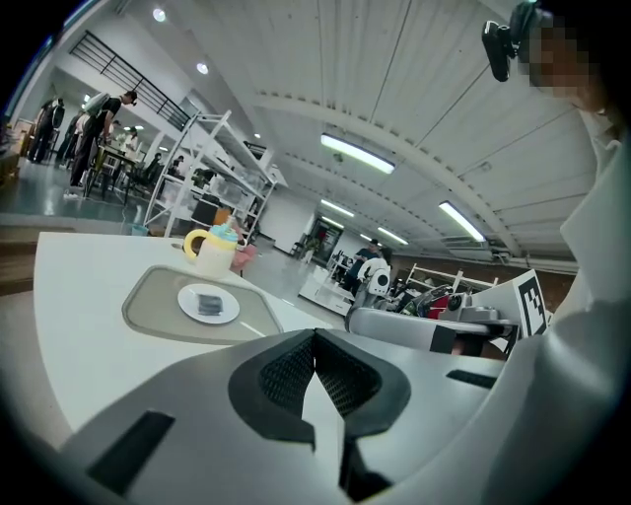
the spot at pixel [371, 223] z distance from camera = 4.5m
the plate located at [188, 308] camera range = 0.3m
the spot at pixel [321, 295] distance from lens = 2.9m
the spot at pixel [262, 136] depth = 2.7m
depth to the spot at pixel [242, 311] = 0.4m
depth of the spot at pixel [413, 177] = 2.1m
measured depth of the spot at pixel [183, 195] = 1.4m
